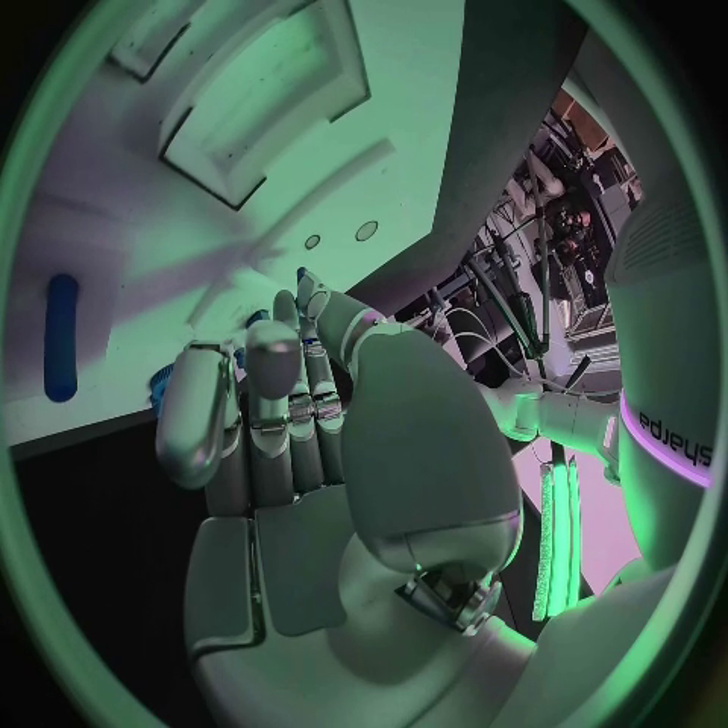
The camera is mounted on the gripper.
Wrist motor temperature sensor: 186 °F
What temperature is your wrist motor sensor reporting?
My wrist motor sensor is reporting 186 °F.
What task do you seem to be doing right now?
I seem to be reaching my robotic hand towards small blue items at a pale board or tray with cut-out shapes.
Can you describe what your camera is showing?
A fisheye view shows a grey robotic hand in front of a pale surface with recesses and a blue bar, with robot parts and cluttered equipment to the right, all under green-tinted light.
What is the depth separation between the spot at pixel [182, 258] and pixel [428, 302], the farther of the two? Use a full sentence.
The front-to-back separation from the spot at pixel [182, 258] back to pixel [428, 302] is 1372 mm.
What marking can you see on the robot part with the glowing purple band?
It has the word "sharpa" in dark letters, which appears upside down.
